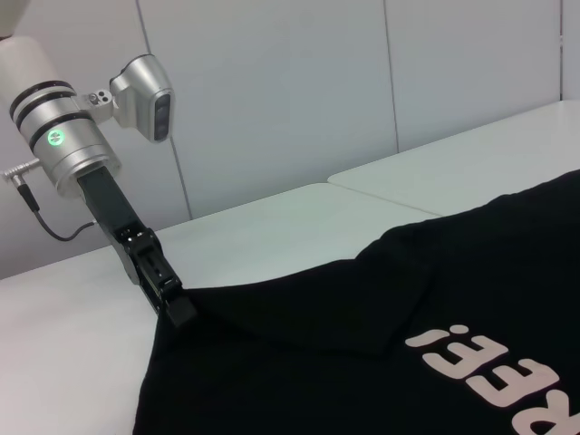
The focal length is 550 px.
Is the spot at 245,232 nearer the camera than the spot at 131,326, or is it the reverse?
The spot at 131,326
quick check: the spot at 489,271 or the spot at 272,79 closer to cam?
The spot at 489,271
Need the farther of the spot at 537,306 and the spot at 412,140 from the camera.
The spot at 412,140
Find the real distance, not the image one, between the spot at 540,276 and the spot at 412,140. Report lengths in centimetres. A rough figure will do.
56 centimeters
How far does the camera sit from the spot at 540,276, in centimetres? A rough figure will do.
49 centimeters
